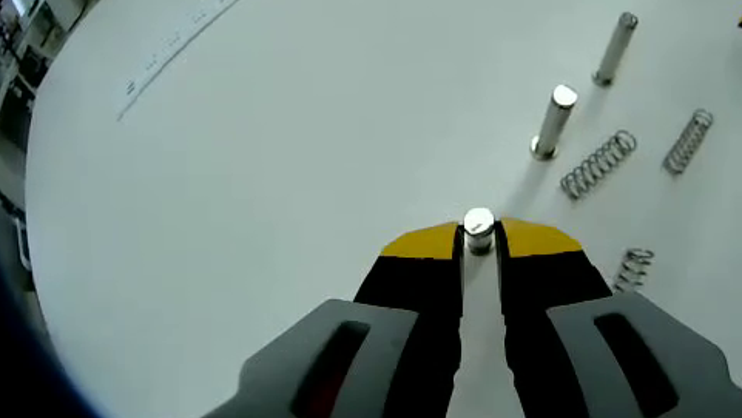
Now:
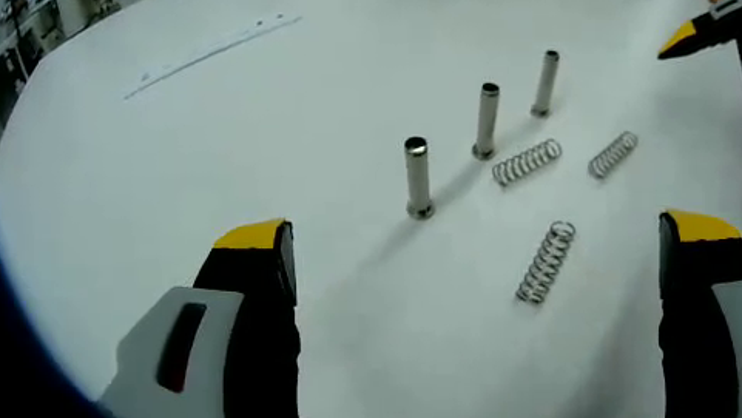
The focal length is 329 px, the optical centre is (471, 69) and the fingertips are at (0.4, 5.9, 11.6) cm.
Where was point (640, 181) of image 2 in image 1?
[719, 175]
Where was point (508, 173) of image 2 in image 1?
[579, 183]
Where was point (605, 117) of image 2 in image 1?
[674, 87]
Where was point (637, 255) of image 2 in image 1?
[722, 279]
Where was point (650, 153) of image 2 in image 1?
[725, 134]
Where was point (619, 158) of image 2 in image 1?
[695, 144]
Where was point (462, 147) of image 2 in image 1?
[514, 142]
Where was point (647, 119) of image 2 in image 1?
[718, 87]
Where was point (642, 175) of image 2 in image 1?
[720, 166]
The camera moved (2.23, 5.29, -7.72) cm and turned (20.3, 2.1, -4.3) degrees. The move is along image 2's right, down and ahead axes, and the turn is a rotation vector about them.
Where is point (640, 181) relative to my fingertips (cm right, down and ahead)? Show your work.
Match in image 1: (719, 175)
Lens distortion: too large to triangulate
Depth ≈ 21.7 cm
Right of the camera ≈ 12.9 cm
Down from the camera ≈ 8.5 cm
Offset = (right, down, depth) - fingertips = (12.9, 8.5, 21.7) - (0.4, 5.9, 11.6) = (12.5, 2.6, 10.1) cm
If I closed now, would that point be between the fingertips? no
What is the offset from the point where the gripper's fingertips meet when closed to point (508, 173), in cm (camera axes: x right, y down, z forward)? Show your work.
Match in image 1: (579, 183)
Lens distortion: small
Without the rotation = (579, 183) rotated by (-20.3, -2.1, 4.3) degrees = (573, 347)
Parallax in y = 347 - 173 = 174 px
Pixels from centre = 347 - 69 = 278 px
Depth = (focal length × move down - pixels from centre × move ahead) / parallax = (329 × 5.29 - 278 × (-7.72)) / 174 = (1740.41 - (-2146.16)) / 174 = 3886.57 / 174 = 22.3 cm
Right of the camera ≈ 2.6 cm
Down from the camera ≈ 7.4 cm
Offset = (right, down, depth) - fingertips = (2.6, 7.4, 22.3) - (0.4, 5.9, 11.6) = (2.2, 1.5, 10.7) cm
If I closed now, would that point be between the fingertips? no
